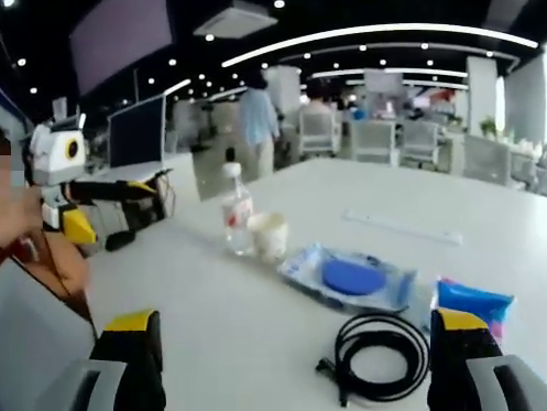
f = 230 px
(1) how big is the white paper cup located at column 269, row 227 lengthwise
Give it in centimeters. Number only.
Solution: 8.7
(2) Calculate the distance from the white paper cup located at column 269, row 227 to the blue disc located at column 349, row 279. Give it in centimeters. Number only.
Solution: 16.0
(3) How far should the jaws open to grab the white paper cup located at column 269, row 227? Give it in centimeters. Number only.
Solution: 5.5
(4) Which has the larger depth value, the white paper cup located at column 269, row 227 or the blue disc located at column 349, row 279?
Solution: white paper cup
